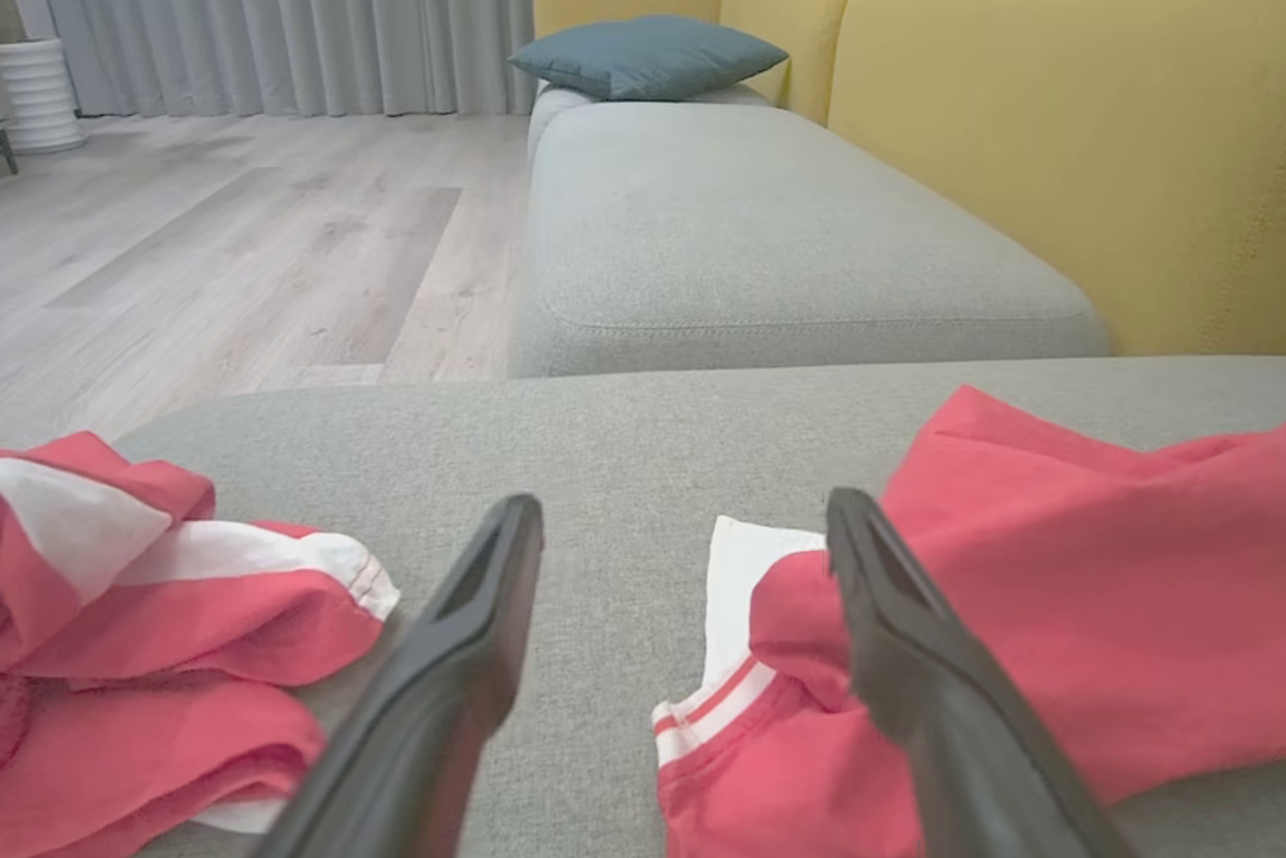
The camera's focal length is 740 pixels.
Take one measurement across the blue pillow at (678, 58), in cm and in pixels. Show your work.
Actual span ≈ 65.2 cm
Edges: (512, 58), (787, 58)
Span in the image = 787 - 512 = 275 px
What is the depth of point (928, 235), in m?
0.76
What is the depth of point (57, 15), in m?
2.99
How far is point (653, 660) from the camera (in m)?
0.26
